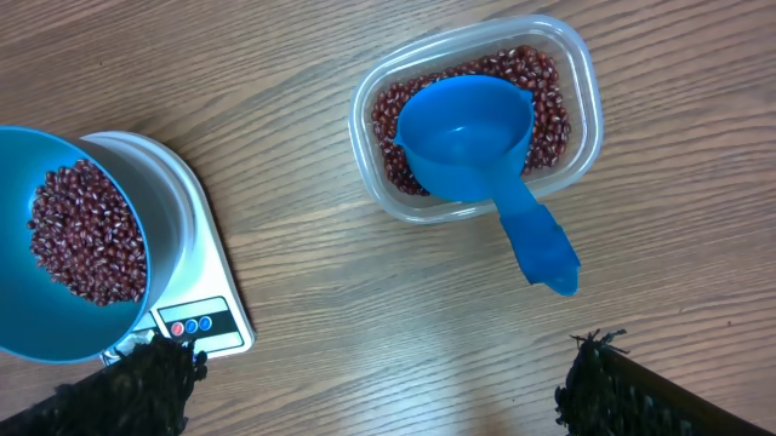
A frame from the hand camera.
**Question:** Work out how far the gripper fingertips are from the blue scoop at column 467, row 116. A rough figure will do.
**Answer:** About 9 inches from the blue scoop at column 467, row 116.

**Question:** Say whether the scale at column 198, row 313 is less than 6 inches from the pincer tips.
**Answer:** no

**Question:** Need to know: does aligning with the bowl at column 57, row 331 require a leftward move of the jaws?
**Answer:** yes

**Question:** Is the bowl at column 57, row 331 beyond where the jaws end up after a 10 inches advance along their pointing direction?
**Answer:** no

